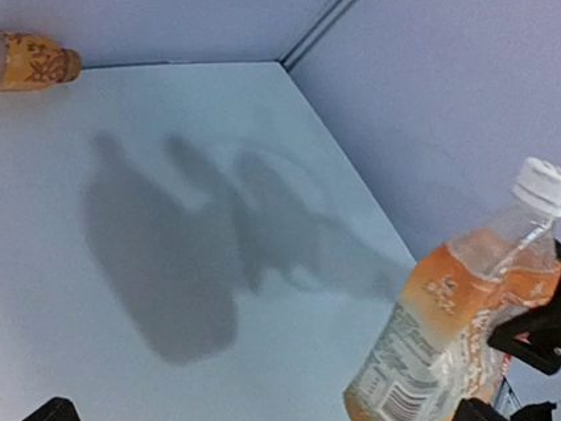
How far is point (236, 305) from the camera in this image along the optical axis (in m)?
0.489

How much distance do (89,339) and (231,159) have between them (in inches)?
12.75

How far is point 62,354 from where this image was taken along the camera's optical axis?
34.2 cm

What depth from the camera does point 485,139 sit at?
69.9cm

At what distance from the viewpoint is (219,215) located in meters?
0.540

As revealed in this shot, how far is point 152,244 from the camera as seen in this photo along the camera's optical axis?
46.0 cm

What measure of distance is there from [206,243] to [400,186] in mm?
442

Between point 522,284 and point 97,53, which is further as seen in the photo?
point 97,53

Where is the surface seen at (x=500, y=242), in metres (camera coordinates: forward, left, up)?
(0.198, -0.106, -0.016)

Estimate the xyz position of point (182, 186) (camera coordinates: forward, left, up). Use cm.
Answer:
(52.8, 11.7, 2.8)

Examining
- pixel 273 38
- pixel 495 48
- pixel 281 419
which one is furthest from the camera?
pixel 273 38

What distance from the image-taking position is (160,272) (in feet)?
1.473

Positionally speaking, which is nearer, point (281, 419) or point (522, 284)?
point (522, 284)

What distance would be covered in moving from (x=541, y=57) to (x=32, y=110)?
28.58 inches

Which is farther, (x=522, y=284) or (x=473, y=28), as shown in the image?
(x=473, y=28)

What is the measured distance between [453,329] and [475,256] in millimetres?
36

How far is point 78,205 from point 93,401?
19.6 cm

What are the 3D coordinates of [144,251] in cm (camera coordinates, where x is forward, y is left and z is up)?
(44.8, 14.0, -4.3)

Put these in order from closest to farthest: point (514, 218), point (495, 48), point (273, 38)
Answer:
point (514, 218), point (495, 48), point (273, 38)

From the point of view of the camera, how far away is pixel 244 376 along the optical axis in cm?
44.7

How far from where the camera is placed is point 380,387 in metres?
0.232

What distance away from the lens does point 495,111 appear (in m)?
0.676

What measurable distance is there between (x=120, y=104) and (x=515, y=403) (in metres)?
0.889
